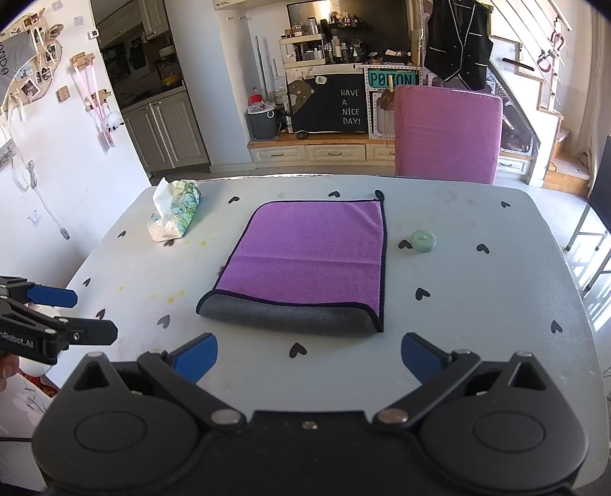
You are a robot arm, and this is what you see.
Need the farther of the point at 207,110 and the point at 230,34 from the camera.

The point at 207,110 sits farther back.

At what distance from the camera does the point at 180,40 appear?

I'd say 1.54 m.

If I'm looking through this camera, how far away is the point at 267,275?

0.50 m from the camera.

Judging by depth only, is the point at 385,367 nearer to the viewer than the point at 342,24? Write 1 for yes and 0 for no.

1

